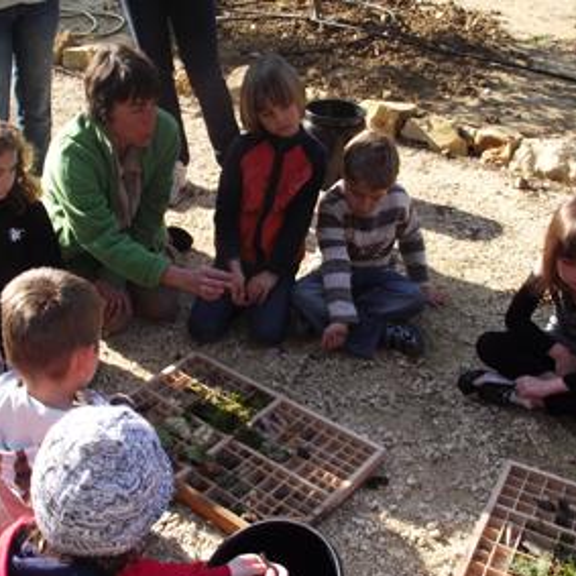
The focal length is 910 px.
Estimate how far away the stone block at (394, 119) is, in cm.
521.5
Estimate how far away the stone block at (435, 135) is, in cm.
514.8
